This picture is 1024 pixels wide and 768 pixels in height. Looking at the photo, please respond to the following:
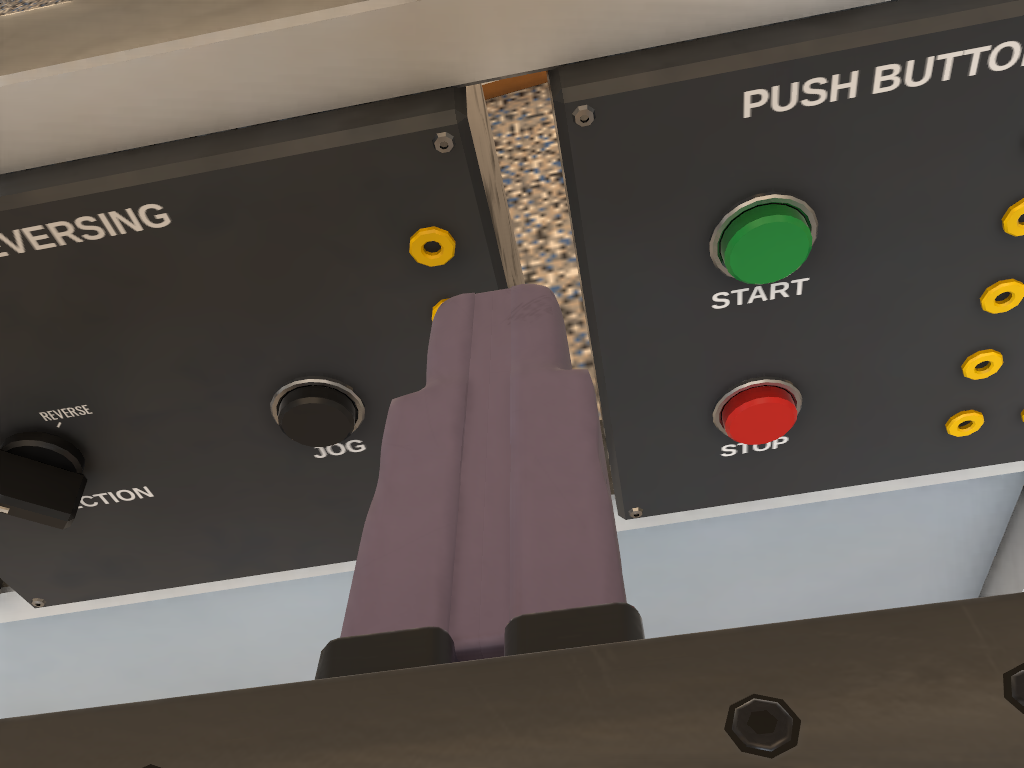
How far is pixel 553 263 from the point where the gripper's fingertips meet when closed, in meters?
2.42

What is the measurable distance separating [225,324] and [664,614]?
35.1cm

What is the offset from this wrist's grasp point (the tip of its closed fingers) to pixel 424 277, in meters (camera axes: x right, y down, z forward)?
(-0.028, -0.031, 0.142)

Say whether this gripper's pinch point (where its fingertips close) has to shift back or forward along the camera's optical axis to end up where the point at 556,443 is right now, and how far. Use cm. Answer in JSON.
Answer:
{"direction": "back", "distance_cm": 4.8}

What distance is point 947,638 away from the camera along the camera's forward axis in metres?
0.06

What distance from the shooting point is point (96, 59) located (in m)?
0.25

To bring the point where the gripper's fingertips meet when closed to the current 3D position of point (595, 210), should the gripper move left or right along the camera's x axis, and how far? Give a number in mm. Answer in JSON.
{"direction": "right", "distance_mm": 27}

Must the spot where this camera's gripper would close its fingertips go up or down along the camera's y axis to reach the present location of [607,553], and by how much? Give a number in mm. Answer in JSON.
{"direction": "down", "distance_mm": 21}

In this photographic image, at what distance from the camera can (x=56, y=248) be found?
0.28 m

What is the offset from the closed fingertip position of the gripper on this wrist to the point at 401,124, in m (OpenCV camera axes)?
(-0.031, -0.071, 0.103)

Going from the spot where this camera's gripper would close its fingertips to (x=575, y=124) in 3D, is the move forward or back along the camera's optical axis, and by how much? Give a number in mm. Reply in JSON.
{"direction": "forward", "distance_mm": 104}

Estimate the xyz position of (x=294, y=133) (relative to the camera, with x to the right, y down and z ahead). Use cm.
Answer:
(-6.4, -7.3, 26.2)

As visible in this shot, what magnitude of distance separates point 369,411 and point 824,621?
287 mm

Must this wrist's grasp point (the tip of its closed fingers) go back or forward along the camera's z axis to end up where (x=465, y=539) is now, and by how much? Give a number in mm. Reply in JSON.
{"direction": "back", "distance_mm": 58}

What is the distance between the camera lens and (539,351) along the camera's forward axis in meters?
0.13

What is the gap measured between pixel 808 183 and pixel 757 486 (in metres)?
0.16

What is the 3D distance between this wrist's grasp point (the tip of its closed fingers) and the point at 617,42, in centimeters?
14.3

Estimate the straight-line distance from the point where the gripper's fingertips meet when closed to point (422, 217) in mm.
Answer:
136

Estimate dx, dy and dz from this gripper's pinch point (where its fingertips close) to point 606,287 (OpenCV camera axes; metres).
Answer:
(0.033, -0.029, 0.150)

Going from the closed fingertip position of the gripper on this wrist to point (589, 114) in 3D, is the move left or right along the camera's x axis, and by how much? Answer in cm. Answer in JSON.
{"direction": "right", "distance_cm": 2.3}
